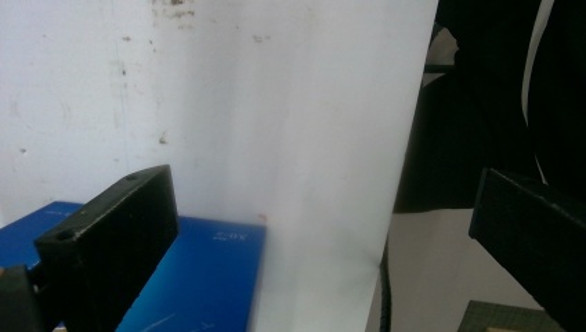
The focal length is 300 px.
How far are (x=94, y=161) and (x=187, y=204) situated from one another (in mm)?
109

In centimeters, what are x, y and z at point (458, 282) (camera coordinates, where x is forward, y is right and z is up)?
(112.4, 62.2, -44.0)

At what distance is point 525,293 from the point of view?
1.13m

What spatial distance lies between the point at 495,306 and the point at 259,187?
4.181 feet

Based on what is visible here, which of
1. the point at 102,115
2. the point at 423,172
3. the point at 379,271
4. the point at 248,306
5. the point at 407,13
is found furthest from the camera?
the point at 423,172

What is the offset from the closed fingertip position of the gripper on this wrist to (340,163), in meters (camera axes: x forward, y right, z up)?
(0.207, 0.041, 0.010)

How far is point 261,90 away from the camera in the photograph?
0.30m

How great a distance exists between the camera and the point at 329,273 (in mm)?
365

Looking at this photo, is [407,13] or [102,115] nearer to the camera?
[407,13]

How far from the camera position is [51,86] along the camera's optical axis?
30.2 centimetres

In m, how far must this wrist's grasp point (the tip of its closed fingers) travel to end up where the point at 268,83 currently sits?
0.21

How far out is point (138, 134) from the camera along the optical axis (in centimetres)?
31.5

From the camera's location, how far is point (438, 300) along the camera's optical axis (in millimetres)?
1152

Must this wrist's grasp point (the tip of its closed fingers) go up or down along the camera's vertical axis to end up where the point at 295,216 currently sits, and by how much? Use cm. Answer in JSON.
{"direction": "down", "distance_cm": 4.9}

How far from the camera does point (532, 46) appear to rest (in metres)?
0.35

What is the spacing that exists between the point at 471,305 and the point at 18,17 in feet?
4.79

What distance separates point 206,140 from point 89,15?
0.16 m

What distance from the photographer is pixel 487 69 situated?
0.40m

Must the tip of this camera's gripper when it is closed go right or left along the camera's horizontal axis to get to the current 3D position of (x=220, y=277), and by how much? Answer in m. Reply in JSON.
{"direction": "left", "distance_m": 0.072}

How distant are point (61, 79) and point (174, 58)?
0.393ft

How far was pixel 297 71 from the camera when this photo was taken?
0.29 meters

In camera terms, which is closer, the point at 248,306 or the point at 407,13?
the point at 248,306

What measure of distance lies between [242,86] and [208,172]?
0.327 feet

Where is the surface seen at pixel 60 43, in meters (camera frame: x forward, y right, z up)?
(0.289, -0.227, 0.119)

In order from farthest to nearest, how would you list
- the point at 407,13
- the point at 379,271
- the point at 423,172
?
the point at 423,172, the point at 379,271, the point at 407,13

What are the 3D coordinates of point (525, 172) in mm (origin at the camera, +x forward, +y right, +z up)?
(390, 305, -8)
